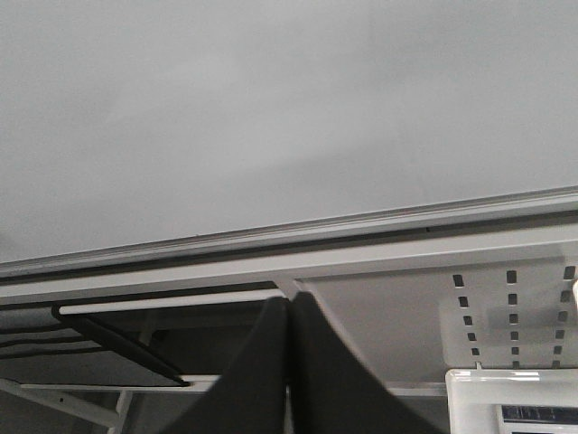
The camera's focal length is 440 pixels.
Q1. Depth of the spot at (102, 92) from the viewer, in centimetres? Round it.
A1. roughly 24 centimetres

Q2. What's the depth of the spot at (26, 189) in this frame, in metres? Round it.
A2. roughly 0.32 metres

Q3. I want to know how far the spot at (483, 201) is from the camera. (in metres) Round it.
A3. roughly 0.27 metres

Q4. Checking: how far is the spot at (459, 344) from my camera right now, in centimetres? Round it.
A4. roughly 48 centimetres

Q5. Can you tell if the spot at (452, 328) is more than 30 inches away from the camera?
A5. no

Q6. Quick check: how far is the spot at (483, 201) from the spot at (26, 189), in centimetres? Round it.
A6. roughly 31 centimetres

